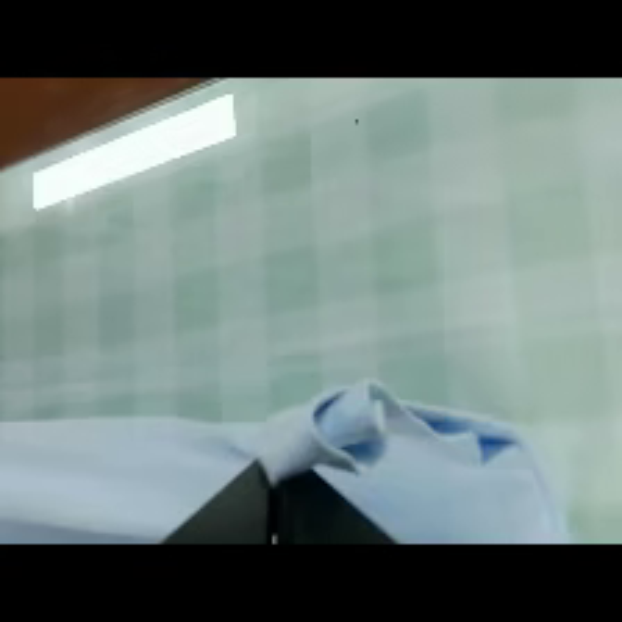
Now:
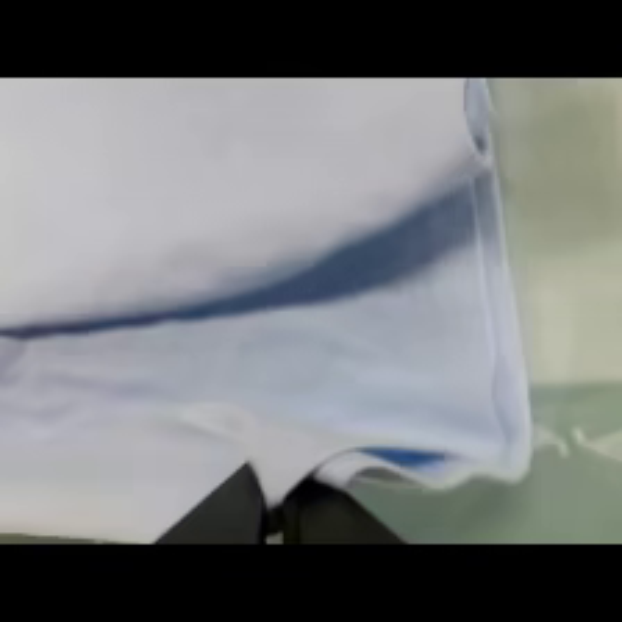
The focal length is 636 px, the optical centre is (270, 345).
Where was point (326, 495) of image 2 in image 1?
on the gripper
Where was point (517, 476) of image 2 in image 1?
out of view
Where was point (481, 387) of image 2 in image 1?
out of view
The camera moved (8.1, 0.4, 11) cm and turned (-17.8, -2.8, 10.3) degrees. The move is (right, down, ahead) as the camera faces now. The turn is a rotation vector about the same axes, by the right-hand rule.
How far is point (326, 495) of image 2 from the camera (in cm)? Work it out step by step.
In image 1: it moves with the camera, so can't triangulate
Depth ≈ 15.8 cm
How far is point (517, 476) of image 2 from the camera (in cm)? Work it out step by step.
In image 1: out of view, so can't triangulate
Depth ≈ 23.9 cm
